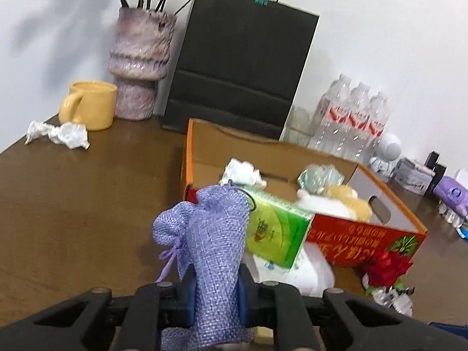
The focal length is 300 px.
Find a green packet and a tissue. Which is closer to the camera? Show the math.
Green packet: at (278, 228), depth ≈ 23.4 cm
Tissue: at (70, 135), depth ≈ 43.7 cm
Depths: 23.4 < 43.7
Closer: green packet
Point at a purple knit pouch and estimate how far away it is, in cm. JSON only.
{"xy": [205, 233], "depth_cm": 14.7}
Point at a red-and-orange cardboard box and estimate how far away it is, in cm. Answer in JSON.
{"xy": [346, 242], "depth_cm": 31.5}
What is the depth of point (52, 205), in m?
0.300
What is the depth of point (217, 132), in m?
0.471
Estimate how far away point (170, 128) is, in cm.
60.5
